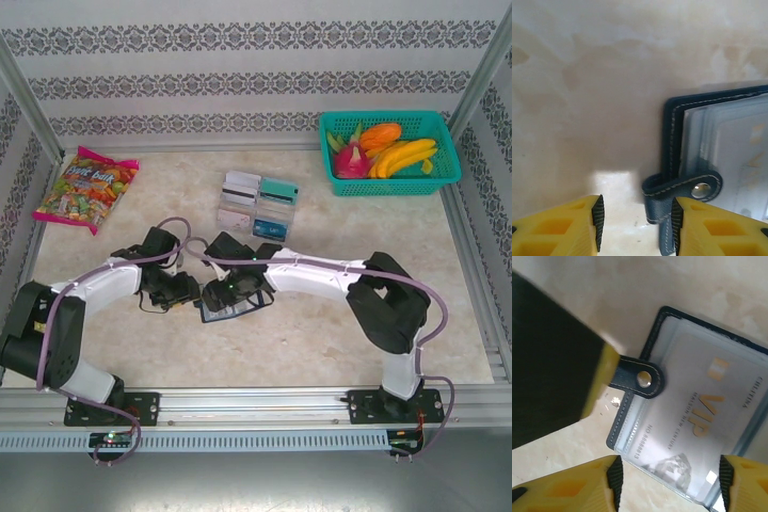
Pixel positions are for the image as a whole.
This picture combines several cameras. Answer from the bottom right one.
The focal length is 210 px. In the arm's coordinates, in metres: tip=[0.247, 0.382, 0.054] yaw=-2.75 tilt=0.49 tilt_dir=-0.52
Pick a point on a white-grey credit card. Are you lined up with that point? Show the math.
White-grey credit card: at (712, 400)
Where the gripper would land: (690, 438)
Gap right in the image ~ 0.013 m
Gap up in the image ~ 0.025 m
Image right, in the arm's axes = (cos(yaw), sin(yaw)) = (cos(-2.75), sin(-2.75)) = (-0.924, -0.382)
Image up, in the arm's axes = (-sin(yaw), cos(yaw)) = (0.382, -0.924)
Move = gap right * image right + gap up * image up = 0.013 * (-0.924, -0.382) + 0.025 * (0.382, -0.924) = (-0.002, -0.028) m
New position = tip + move = (0.247, 0.382) + (-0.002, -0.028) = (0.245, 0.354) m
Length of the move = sqrt((-0.002)**2 + (-0.028)**2) = 0.028 m
Lined up (within 0.02 m)? 0.028 >= 0.02, so no
